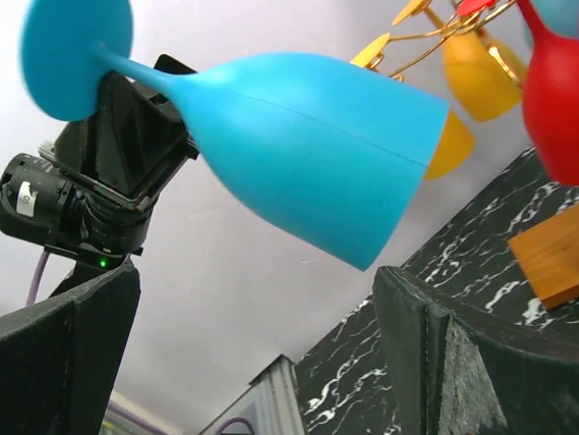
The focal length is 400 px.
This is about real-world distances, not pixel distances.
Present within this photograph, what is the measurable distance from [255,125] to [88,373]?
0.10 m

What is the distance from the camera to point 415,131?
0.14 m

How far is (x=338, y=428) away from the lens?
0.57 metres

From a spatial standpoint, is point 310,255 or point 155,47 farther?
point 310,255

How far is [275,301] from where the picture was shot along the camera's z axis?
756 mm

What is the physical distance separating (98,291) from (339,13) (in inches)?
24.79

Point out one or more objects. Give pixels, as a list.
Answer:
- red glass (567, 112)

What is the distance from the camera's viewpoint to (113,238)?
34.3cm

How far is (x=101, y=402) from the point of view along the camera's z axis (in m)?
0.11

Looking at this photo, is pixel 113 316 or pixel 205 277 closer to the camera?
pixel 113 316

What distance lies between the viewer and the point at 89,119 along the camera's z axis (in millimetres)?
224

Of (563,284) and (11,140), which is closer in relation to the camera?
(563,284)

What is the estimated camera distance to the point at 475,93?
489mm

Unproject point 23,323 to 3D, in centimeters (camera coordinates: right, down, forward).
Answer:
(-5.8, 2.3, 8.4)

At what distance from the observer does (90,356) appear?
10.4 centimetres

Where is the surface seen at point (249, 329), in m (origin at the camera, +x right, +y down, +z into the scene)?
(-0.077, 0.216, 0.768)

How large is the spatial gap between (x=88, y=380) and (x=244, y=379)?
0.76 meters

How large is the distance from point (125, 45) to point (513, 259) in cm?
55.1
